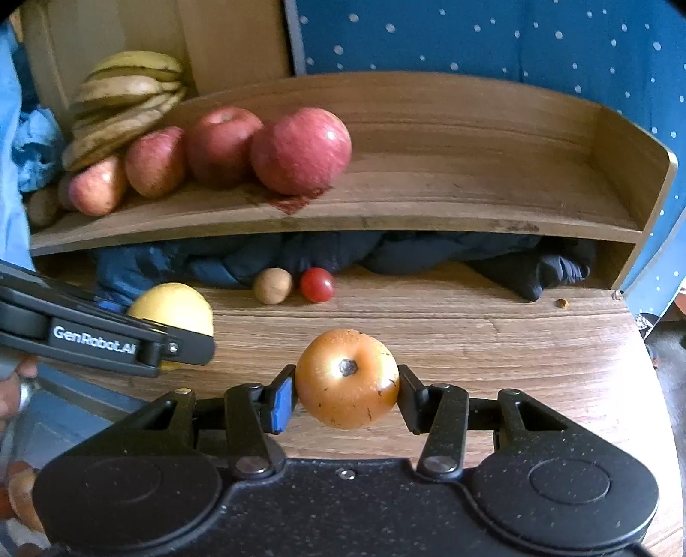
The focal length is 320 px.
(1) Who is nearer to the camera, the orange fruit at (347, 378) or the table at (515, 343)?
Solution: The orange fruit is in front.
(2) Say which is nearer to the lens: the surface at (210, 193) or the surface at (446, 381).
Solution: That's the surface at (446, 381).
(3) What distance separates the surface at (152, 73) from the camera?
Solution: Roughly 193 mm.
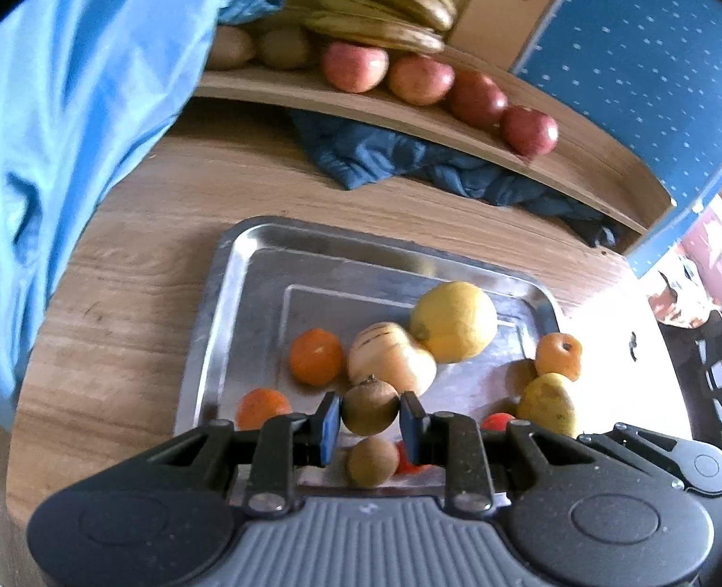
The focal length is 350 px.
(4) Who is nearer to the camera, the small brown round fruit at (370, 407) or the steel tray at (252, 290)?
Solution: The small brown round fruit is in front.
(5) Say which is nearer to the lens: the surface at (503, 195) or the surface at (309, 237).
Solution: That's the surface at (309, 237).
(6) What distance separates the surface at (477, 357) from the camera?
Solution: Roughly 259 mm.
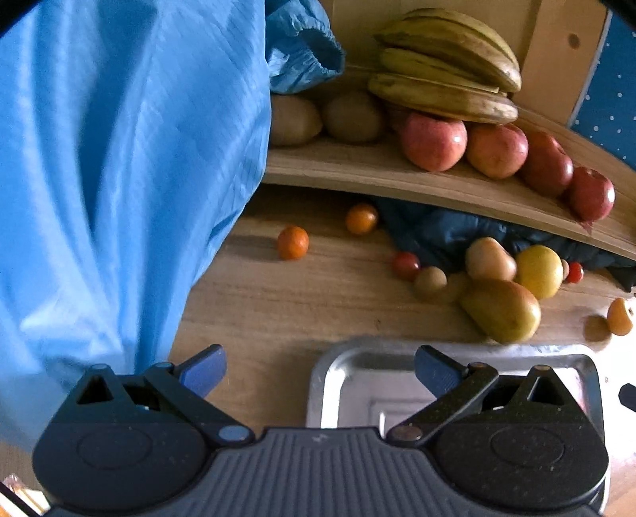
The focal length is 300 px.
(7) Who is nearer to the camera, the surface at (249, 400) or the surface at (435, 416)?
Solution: The surface at (435, 416) is in front.
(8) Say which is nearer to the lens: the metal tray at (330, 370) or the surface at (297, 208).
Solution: That's the metal tray at (330, 370).
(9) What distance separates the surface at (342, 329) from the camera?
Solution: Roughly 275 mm.
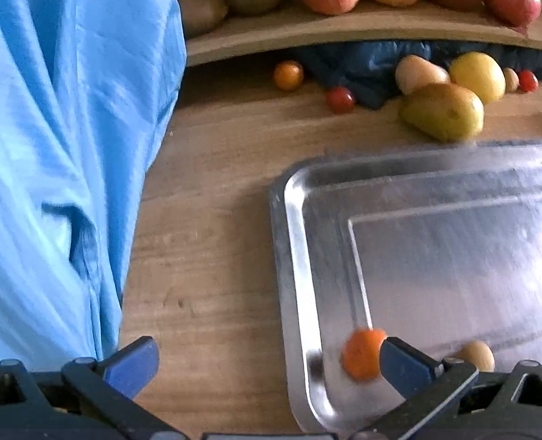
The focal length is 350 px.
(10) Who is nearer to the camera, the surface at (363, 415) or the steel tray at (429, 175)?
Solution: The surface at (363, 415) is in front.
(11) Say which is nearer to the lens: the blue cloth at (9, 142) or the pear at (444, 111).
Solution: That's the blue cloth.
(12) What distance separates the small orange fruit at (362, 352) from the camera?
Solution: Roughly 204 mm.
